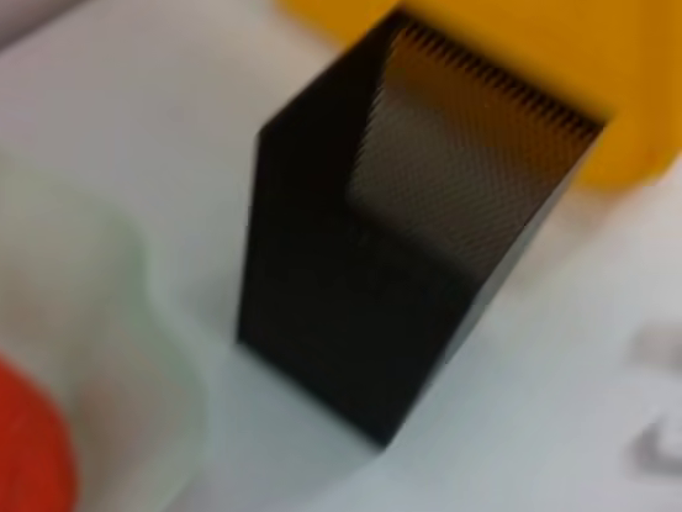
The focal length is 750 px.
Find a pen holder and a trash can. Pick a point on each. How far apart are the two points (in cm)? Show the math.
Pen holder: pixel (386, 273), depth ≈ 20.7 cm
Trash can: pixel (583, 52), depth ≈ 29.3 cm
Offset in the image plane ≈ 12.4 cm
Depth offset = 29.3 - 20.7 = 8.6 cm
Total distance = sqrt(offset in the image plane^2 + depth offset^2) = sqrt(12.4^2 + 8.6^2) = 15.1 cm
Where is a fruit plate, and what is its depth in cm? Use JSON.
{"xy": [127, 297], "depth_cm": 25.9}
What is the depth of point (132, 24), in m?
0.367
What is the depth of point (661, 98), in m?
0.283
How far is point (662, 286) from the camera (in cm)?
31.5
